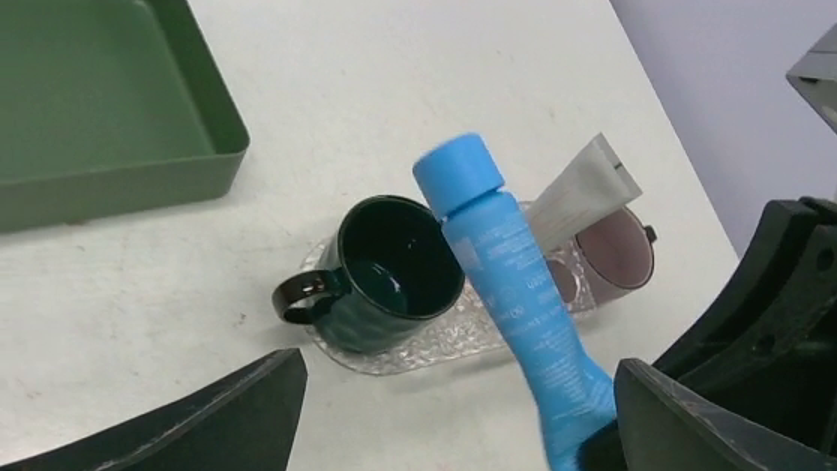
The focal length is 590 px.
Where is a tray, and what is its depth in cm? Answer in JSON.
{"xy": [122, 122], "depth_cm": 40.1}
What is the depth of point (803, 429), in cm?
20.2
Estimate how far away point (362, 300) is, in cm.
35.1
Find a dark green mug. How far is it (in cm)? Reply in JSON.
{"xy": [387, 275], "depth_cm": 44.9}
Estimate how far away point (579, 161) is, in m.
0.399
